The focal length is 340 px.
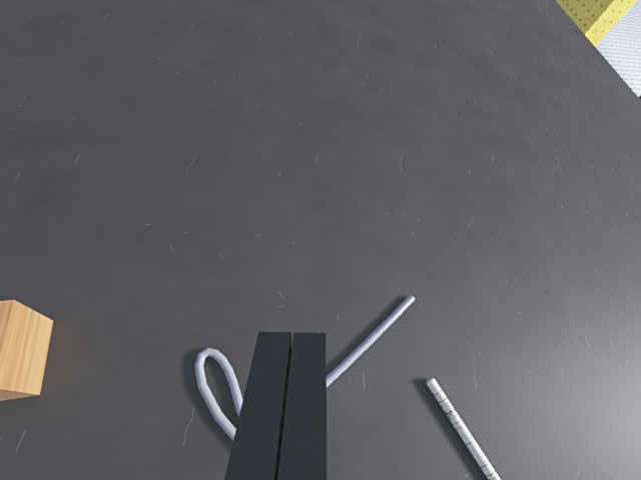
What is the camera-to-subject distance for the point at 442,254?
0.35 m

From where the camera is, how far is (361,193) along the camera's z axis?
1.224 ft

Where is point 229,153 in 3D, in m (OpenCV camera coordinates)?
(-0.098, -0.094, 0.365)

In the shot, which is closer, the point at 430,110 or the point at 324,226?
the point at 324,226

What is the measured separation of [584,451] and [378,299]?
0.21 meters

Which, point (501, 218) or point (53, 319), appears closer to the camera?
point (53, 319)

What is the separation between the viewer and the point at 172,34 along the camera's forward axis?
441 millimetres

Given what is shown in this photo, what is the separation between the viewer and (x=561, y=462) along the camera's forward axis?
0.28m

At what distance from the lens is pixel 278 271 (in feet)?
1.02

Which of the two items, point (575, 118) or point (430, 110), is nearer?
point (430, 110)

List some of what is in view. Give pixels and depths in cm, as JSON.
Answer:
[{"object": "pen", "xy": [462, 430], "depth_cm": 26.7}]

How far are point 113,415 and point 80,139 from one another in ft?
0.87

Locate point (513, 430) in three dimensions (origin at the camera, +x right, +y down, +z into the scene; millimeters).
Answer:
(162, 160, 282)

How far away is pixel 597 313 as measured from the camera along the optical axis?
1.168 feet

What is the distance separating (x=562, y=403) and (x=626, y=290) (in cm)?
17.5

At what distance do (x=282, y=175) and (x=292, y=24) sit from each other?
289 mm

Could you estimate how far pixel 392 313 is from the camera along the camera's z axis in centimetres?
30.7

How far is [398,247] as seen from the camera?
34.8 cm
